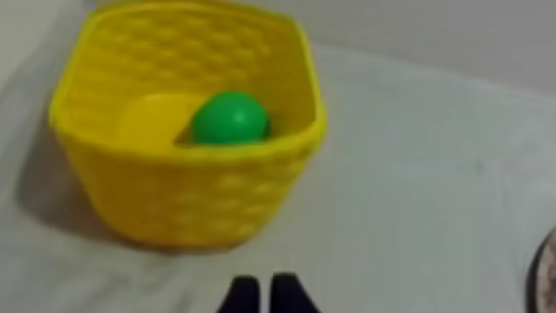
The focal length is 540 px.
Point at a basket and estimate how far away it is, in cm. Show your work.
Pixel: (188, 192)
Edge pixels: (50, 122), (326, 122)
Apparent span = 326 - 50 = 276 px
Actual span: about 18.1 cm
Depth = focal length * actual span / apparent span = 540 * 18.1 / 276 = 35.4 cm
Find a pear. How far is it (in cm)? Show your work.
Pixel: (229, 117)
Edge pixels: (193, 117), (268, 117)
Apparent span = 268 - 193 = 75 px
Actual span: about 6.3 cm
Depth = focal length * actual span / apparent span = 540 * 6.3 / 75 = 45.4 cm
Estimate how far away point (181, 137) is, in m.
0.500
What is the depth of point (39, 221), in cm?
41.2
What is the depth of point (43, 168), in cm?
45.7
